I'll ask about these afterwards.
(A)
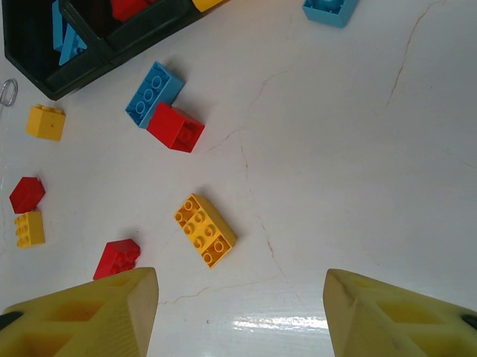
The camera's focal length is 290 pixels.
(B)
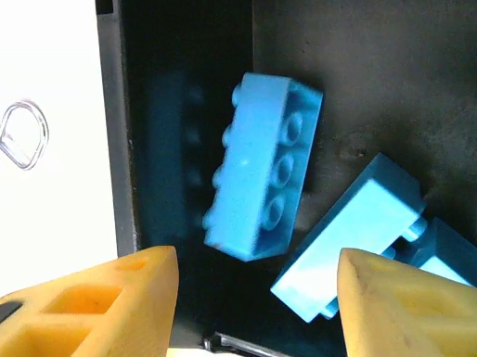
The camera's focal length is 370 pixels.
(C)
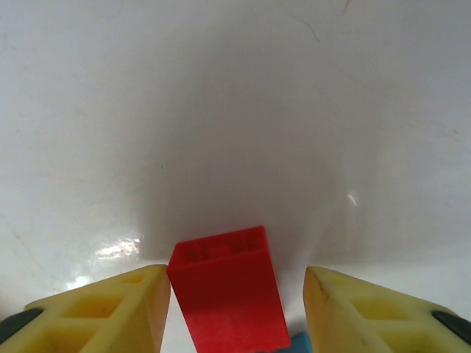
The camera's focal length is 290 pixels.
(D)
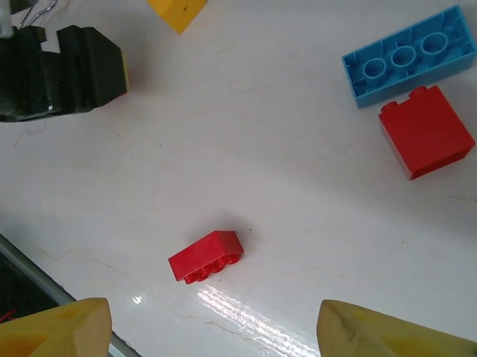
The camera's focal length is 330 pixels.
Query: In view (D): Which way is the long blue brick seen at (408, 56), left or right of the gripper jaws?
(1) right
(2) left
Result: 1
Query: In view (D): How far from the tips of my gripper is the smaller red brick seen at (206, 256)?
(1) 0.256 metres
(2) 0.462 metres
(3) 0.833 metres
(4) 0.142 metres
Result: 4
